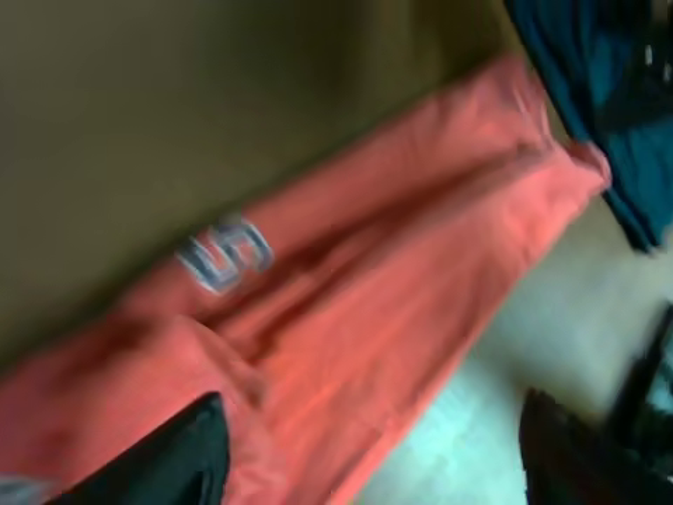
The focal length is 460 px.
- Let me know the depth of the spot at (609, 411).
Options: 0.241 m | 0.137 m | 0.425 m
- 0.425 m
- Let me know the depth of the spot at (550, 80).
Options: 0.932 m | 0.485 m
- 0.485 m
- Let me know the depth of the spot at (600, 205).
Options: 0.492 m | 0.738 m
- 0.492 m
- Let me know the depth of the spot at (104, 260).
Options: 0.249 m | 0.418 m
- 0.249 m
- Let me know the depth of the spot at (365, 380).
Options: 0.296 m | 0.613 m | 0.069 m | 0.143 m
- 0.296 m
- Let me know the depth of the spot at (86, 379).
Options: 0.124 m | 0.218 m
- 0.218 m
